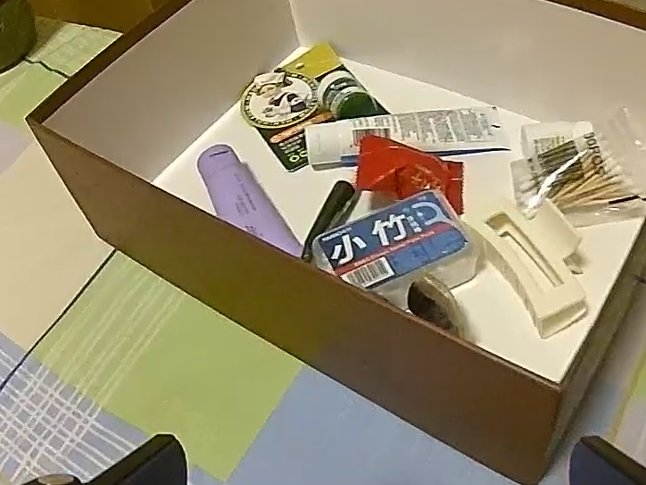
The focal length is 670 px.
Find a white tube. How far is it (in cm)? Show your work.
Position in the image: (449, 129)
Opposite edges: (307, 146), (502, 126)
Size in the image = √((502 − 307)² + (146 − 126)²) = 196 px
Actual size ≈ 14.0 cm
Distance from the camera = focal length × actual size ÷ size in the image = 670 × 14.0 ÷ 196 = 47.9 cm
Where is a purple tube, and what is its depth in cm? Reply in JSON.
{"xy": [236, 194], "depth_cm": 42.4}
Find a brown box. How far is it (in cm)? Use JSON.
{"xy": [464, 32], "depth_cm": 43.8}
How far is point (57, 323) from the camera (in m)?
0.414
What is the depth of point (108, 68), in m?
0.394
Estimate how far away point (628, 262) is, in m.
0.264
